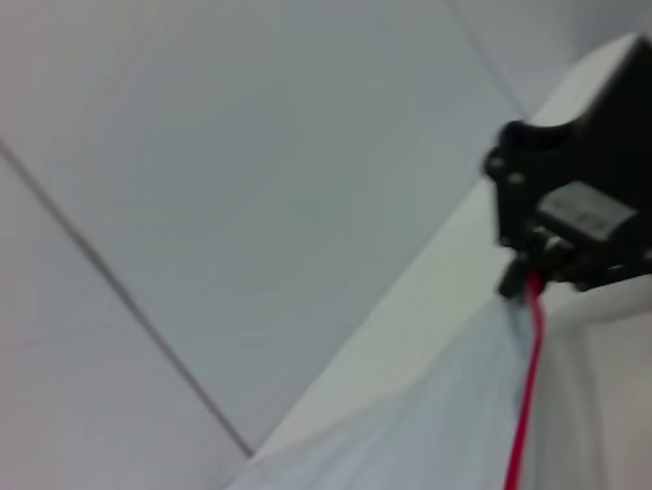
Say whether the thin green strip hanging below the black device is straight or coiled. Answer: The strip is red, and not coiled.
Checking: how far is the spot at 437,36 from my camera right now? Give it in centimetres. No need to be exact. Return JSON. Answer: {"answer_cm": 65}
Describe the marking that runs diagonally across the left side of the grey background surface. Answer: A straight dark line, like a seam between panels, runs diagonally down to the right.
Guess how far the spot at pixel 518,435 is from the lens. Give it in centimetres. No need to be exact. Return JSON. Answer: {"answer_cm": 34}
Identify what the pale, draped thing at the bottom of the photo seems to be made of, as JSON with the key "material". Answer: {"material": "fabric"}
